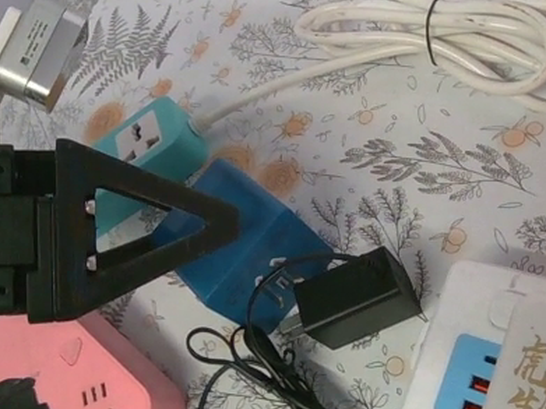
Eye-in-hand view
<question>In the real world, how wide is the black plug? Tell me briefly.</question>
<answer>That'd be about 3.6 cm.</answer>
<question>What's the range from the camera to the black plug? Tell me briefly.</question>
<answer>Around 26.9 cm.</answer>
